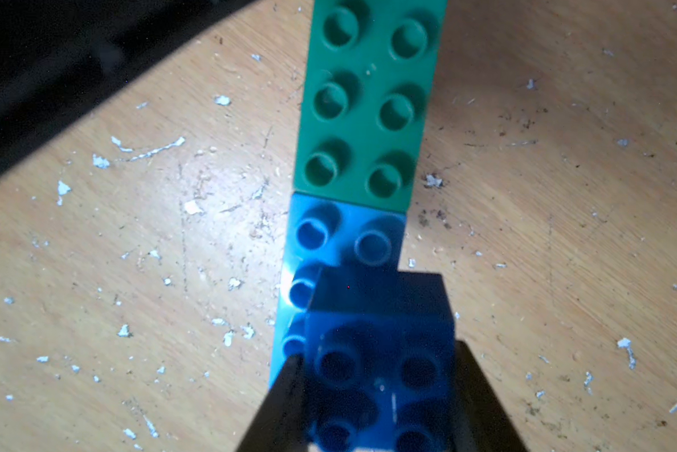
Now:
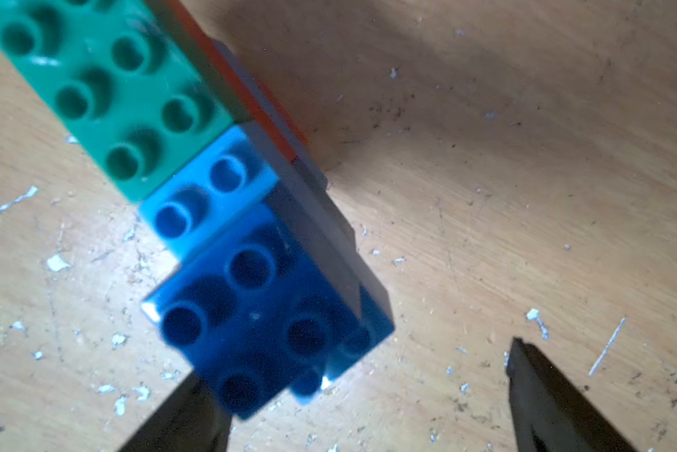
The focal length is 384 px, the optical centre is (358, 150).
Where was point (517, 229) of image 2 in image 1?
[626, 258]
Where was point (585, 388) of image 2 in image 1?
[662, 423]
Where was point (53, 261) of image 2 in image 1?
[190, 205]
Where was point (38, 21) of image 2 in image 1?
moved
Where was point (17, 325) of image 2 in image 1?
[154, 253]
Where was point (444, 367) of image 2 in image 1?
[524, 371]
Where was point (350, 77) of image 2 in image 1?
[485, 83]
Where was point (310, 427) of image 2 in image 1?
hidden
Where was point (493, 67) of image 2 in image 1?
[637, 93]
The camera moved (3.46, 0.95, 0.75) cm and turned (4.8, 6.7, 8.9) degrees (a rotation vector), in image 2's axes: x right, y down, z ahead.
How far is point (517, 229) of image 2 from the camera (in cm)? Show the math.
Same point in image 1: (626, 258)
Lens distortion: small, but non-square pixels can throw off triangulation
Estimated depth ≈ 17.5 cm
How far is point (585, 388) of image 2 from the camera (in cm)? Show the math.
Same point in image 1: (662, 423)
Lens distortion: small, but non-square pixels can throw off triangulation
Estimated depth ≈ 18.6 cm
